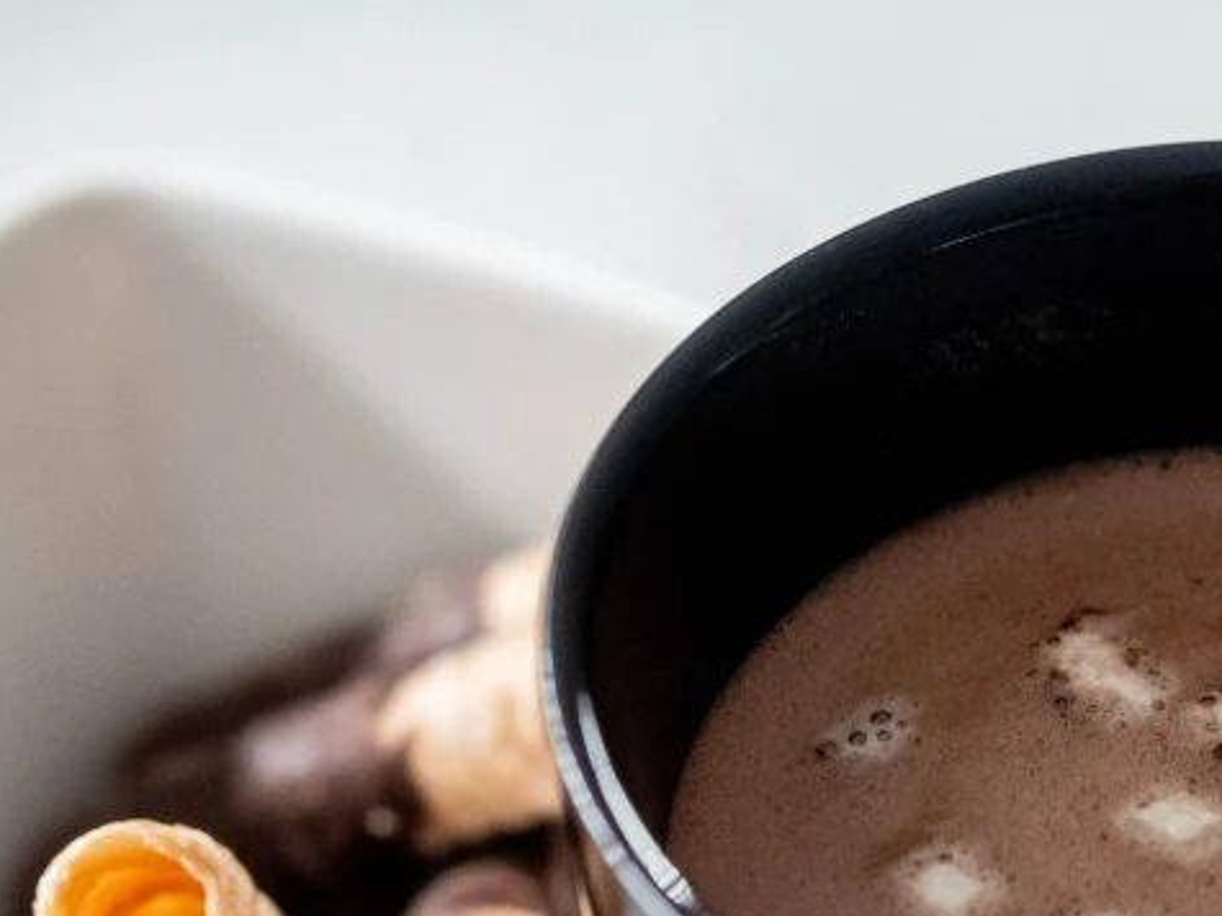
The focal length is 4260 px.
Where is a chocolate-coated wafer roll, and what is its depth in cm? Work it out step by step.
Pixel: (371, 768)
Edges: (129, 809), (546, 732)
Size in the image = sqrt((546 - 129)^2 + (809 - 732)^2) = 424 px
Physical size: about 3.6 cm
Distance from the camera = focal length * physical size / size in the image = 4260 * 3.6 / 424 = 36.2 cm
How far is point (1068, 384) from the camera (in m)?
0.282
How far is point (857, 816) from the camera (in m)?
0.267
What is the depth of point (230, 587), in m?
0.400
